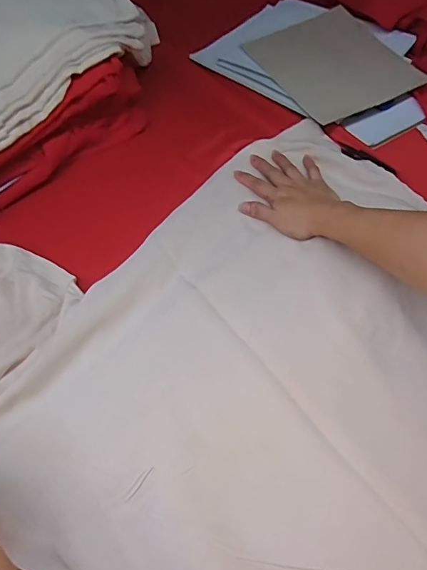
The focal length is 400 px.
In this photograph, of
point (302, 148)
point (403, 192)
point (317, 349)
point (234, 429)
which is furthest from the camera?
point (302, 148)

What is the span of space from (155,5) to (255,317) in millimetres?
621

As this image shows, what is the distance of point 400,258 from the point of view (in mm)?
369

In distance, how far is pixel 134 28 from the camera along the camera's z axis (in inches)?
22.41

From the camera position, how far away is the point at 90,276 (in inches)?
22.68

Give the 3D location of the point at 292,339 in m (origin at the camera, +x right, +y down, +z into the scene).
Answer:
(0.091, 0.064, 0.432)

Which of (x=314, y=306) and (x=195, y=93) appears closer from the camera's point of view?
(x=314, y=306)

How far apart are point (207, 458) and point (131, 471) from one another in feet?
0.244

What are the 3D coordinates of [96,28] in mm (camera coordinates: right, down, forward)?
(-134, -302, 540)

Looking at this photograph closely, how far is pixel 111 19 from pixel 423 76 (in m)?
0.458

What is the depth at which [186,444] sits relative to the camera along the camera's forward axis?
38.1 centimetres

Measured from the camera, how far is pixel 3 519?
363 mm

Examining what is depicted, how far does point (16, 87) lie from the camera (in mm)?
523

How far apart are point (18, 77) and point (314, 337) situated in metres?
0.453

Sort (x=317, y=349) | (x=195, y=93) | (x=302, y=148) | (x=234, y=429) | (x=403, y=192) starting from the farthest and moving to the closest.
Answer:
(x=195, y=93) > (x=302, y=148) > (x=403, y=192) > (x=317, y=349) > (x=234, y=429)

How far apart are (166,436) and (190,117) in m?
0.472

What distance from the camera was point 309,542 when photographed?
0.330 m

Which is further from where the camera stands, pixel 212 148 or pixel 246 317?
pixel 212 148

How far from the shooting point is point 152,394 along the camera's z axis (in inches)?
16.46

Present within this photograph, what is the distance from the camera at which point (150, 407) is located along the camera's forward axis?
0.410 metres

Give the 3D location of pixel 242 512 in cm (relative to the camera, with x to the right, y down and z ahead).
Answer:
(2.9, 21.2, 34.7)

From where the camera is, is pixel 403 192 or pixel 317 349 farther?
pixel 403 192

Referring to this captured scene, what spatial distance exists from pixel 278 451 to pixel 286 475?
2.4 centimetres
